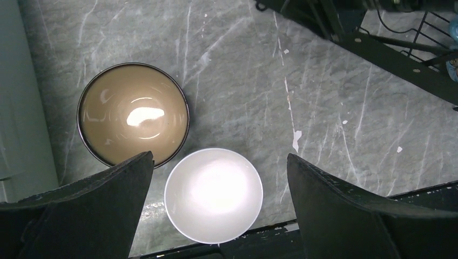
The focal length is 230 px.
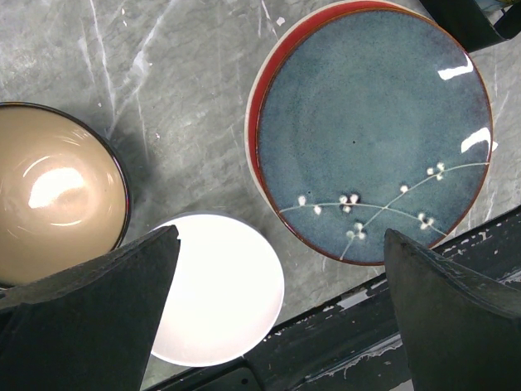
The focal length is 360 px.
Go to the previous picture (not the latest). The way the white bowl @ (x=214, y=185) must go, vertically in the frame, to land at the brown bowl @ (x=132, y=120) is up.
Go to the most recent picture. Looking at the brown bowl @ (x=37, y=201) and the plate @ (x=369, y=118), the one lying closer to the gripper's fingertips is the plate.
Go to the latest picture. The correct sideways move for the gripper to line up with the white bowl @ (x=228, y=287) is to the left.
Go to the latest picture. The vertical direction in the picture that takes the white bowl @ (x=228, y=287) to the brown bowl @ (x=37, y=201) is up.
